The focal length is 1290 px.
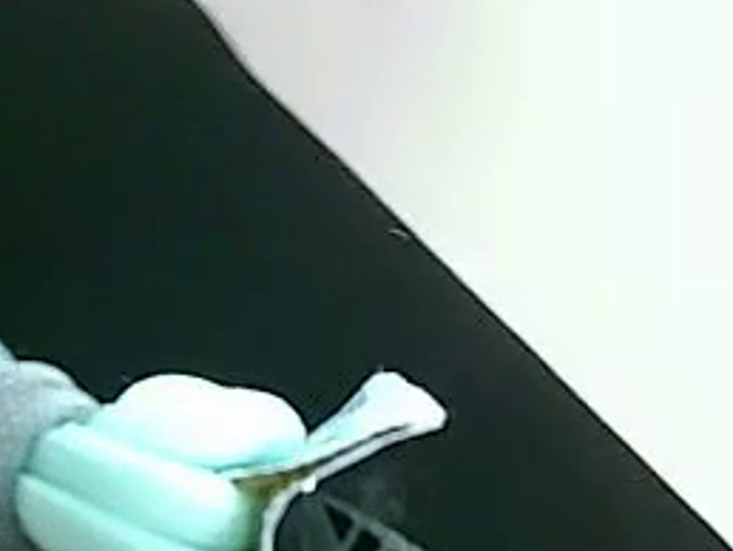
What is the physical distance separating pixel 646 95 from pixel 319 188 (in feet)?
0.463

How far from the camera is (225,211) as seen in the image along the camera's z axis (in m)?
0.503

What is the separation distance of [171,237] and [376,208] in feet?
0.289

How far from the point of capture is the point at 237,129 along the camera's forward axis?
519 mm

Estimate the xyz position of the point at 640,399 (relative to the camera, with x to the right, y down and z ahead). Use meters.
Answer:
(0.108, 0.049, 0.511)

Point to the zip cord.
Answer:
(132, 481)

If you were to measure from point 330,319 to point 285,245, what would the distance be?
3.4 cm

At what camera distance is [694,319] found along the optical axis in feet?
1.570

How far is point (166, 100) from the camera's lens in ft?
1.679

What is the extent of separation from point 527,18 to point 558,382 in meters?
0.155

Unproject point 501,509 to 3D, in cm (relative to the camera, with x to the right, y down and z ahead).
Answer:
(5.2, 9.0, 49.4)

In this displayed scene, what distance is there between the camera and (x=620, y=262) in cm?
48.4

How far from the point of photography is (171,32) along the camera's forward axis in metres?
0.525

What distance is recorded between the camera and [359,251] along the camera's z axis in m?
0.517

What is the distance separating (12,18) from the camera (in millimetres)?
502
